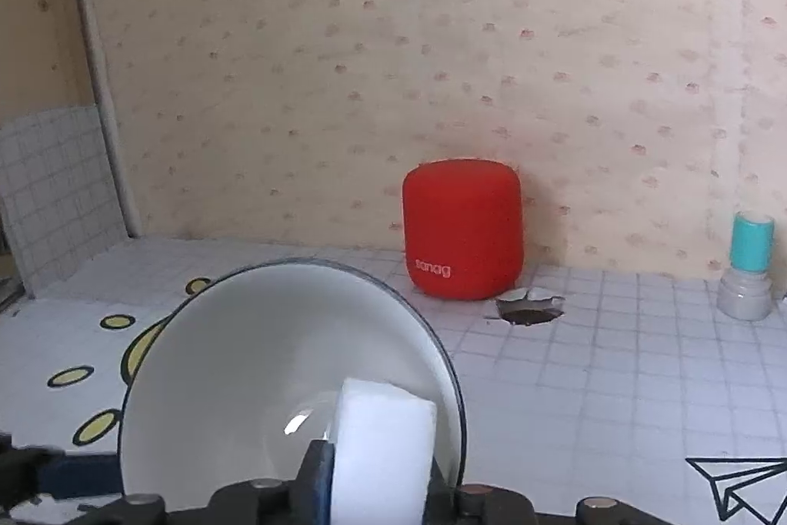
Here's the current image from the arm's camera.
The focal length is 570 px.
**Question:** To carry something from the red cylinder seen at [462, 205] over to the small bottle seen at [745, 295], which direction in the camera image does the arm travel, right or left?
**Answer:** right

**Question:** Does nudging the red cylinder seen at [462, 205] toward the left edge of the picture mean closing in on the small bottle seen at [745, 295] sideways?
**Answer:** no

